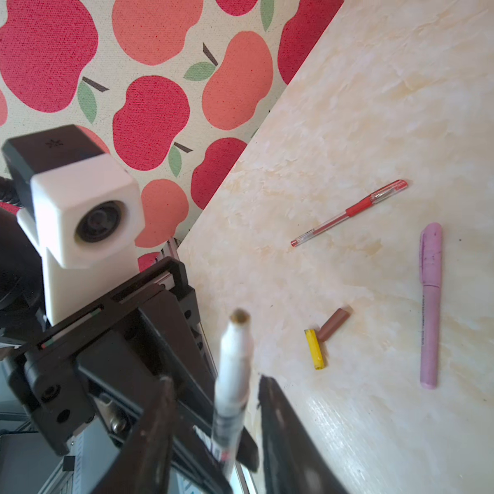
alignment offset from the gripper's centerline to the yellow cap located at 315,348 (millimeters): 114 right, 156 down
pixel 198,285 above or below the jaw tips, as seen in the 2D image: above
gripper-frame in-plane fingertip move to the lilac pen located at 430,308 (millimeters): 190 right, 76 down
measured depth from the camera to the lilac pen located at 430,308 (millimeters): 242
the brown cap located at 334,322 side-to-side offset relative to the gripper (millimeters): 134 right
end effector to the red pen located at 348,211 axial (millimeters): 255
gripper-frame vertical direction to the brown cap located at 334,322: down
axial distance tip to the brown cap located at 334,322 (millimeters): 169
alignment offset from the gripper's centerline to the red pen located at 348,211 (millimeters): 168 right, 43 down
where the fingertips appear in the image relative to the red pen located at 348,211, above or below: below
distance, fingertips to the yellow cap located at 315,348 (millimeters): 249
